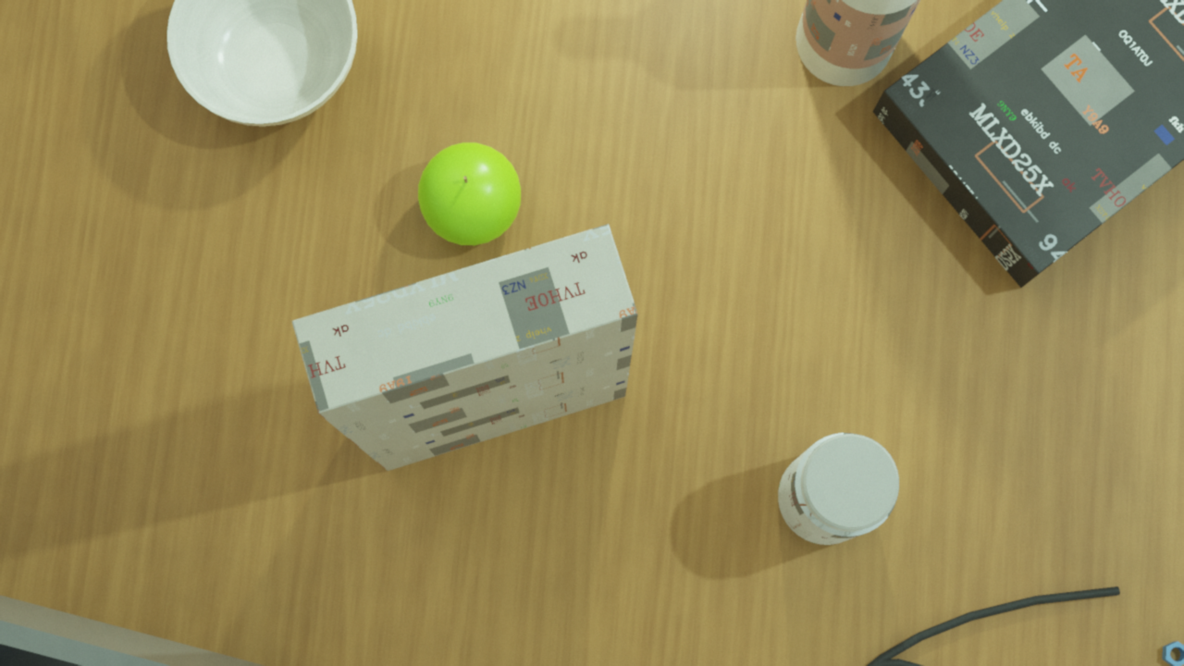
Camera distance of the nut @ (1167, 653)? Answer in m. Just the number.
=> 1.19
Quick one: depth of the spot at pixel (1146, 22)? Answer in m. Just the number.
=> 1.23
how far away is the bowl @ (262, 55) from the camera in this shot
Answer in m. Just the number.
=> 1.28
